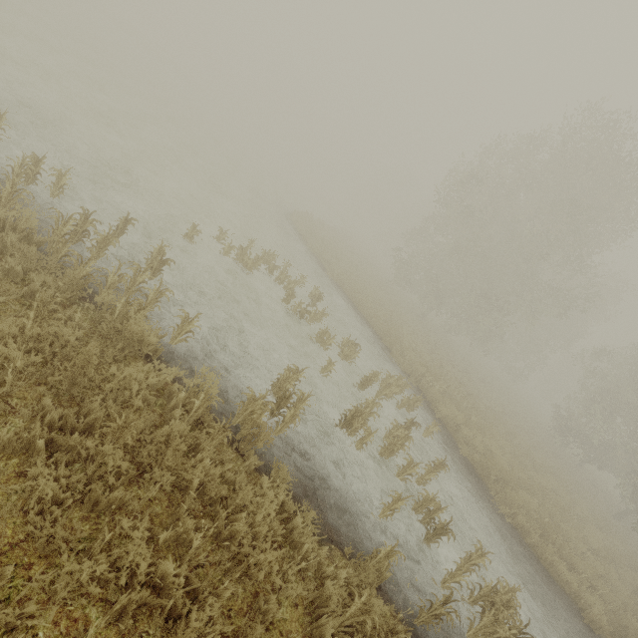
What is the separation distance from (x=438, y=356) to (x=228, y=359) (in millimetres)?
15974

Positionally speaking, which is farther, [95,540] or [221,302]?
[221,302]

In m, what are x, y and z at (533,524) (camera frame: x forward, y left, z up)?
(10.12, -6.81, -6.53)

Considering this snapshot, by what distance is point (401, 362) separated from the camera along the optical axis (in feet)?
48.1

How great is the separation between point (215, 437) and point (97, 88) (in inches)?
814

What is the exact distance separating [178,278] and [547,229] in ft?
78.1

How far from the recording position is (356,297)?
18031 millimetres

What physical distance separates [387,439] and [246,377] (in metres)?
4.27

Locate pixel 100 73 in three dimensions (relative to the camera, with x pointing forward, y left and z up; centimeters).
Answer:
(1933, 1326, 1489)

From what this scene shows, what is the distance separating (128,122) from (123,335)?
52.9ft

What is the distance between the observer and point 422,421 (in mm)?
11484

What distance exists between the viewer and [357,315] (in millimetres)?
16344

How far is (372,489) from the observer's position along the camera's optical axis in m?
6.68

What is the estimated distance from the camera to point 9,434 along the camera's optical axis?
295 centimetres

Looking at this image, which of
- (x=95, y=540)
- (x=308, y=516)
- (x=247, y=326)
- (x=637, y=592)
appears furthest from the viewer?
(x=637, y=592)

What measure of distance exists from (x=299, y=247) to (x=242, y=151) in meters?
29.0

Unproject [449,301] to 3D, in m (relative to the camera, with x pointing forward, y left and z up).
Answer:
(30.23, -12.33, 1.65)

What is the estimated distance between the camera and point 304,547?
407 cm

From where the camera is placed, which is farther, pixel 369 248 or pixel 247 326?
pixel 369 248

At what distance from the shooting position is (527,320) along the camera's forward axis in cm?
2333

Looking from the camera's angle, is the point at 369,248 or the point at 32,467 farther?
the point at 369,248

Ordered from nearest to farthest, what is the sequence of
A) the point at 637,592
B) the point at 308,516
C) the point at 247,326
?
1. the point at 308,516
2. the point at 247,326
3. the point at 637,592

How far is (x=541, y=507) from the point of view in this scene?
37.3 feet
